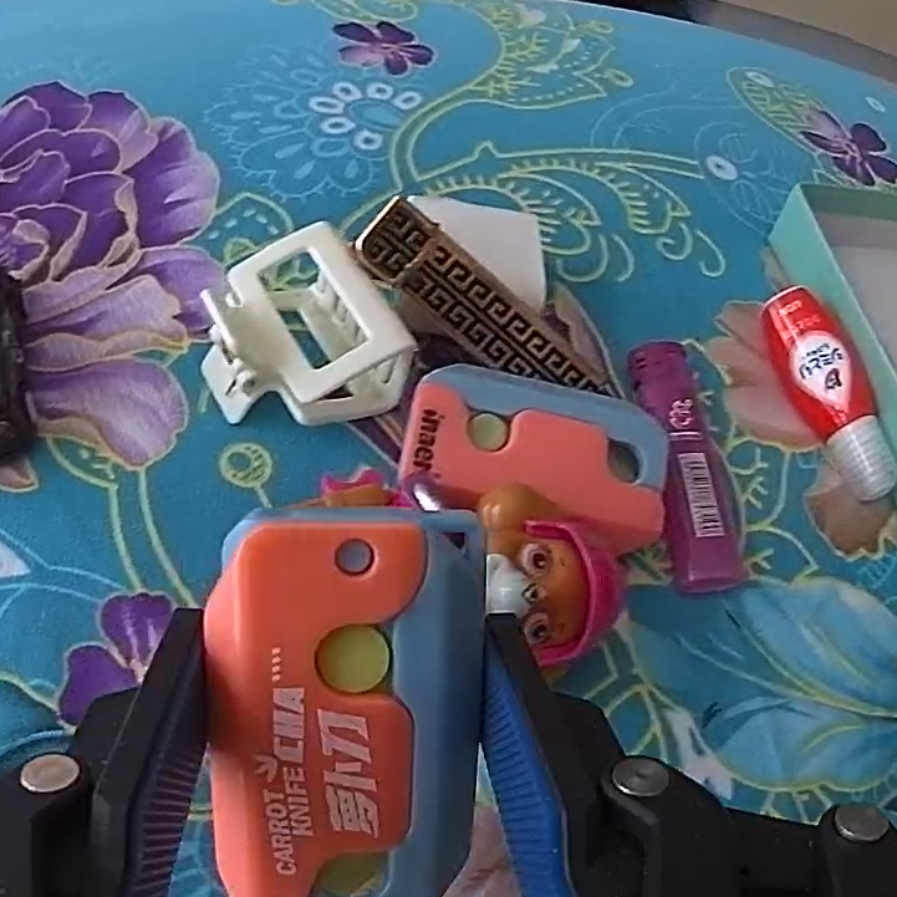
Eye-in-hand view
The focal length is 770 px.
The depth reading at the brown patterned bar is 197 millimetres.
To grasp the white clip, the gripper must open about 54 millimetres.
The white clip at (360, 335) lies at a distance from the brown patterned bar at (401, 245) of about 26 millimetres.
